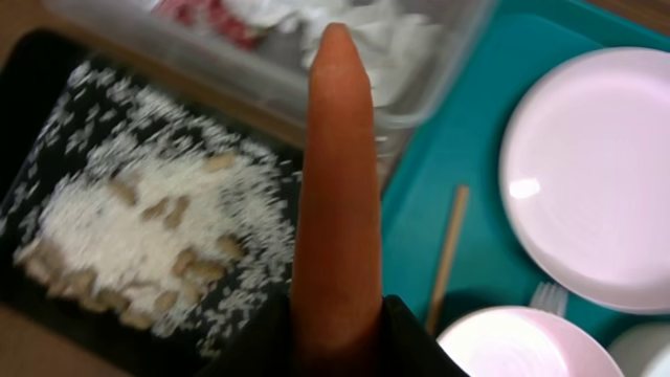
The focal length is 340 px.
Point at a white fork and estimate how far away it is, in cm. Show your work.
Position in the image: (550, 297)
Edge pixels: (535, 293), (566, 303)
Apparent size = sqrt((566 - 535)^2 + (303 - 293)^2) = 33 px
True size ≈ 2.5 cm
Depth = focal length * true size / apparent size = 340 * 2.5 / 33 = 25.8 cm
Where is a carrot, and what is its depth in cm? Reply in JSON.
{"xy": [336, 289], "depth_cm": 7.7}
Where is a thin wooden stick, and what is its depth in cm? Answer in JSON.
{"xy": [462, 197], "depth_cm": 26.1}
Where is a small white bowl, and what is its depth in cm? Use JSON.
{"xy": [508, 340], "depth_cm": 24.9}
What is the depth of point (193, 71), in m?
0.275
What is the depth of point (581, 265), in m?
0.253
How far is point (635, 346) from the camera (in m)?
0.228
